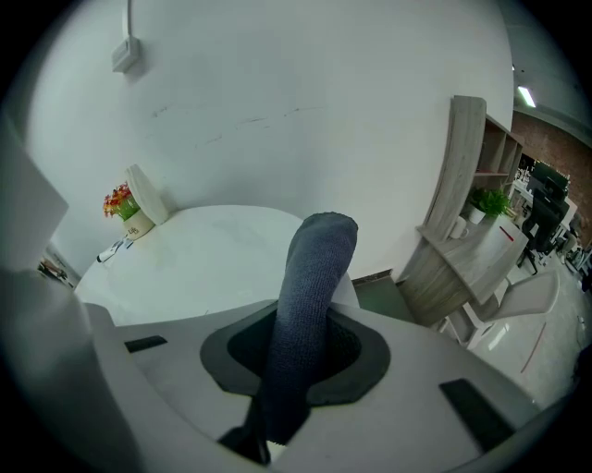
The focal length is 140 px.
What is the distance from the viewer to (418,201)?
0.486 meters

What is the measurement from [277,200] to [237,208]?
153 millimetres

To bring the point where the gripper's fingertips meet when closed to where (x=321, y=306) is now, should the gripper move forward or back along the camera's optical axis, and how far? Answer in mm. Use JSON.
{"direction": "back", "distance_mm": 25}

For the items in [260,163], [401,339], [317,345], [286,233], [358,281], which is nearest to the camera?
[401,339]

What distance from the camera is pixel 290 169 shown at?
381mm

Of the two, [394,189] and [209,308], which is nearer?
[209,308]

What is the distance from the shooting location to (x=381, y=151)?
0.358 metres

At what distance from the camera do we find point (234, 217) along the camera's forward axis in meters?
0.283

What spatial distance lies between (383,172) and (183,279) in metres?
0.581

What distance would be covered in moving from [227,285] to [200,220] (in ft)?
0.787

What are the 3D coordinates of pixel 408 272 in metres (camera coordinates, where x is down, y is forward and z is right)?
(0.266, 0.808, 0.772)

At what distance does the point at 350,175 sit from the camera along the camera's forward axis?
404 mm

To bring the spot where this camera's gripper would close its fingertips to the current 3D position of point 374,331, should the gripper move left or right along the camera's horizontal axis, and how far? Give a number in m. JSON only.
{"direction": "right", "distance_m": 0.045}

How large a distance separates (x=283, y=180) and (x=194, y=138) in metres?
0.284

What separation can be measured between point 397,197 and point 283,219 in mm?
482

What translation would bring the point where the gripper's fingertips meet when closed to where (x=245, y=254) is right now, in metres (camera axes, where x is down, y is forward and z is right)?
(-0.024, 0.085, -0.066)

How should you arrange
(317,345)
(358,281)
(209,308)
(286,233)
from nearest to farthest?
(317,345) → (209,308) → (286,233) → (358,281)

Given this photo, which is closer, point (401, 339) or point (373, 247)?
point (401, 339)

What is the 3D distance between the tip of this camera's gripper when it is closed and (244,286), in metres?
0.070

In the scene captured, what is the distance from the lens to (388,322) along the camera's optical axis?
0.198 ft

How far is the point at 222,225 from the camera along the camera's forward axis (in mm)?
266

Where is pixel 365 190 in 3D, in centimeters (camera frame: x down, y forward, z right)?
(-14.9, 44.3, 23.5)

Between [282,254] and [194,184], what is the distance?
15.69 inches

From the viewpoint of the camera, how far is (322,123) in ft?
1.009

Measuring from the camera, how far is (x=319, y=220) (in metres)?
0.122

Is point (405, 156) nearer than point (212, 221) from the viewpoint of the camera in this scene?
No

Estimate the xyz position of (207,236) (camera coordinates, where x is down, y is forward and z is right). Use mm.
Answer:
(4, 248, -176)
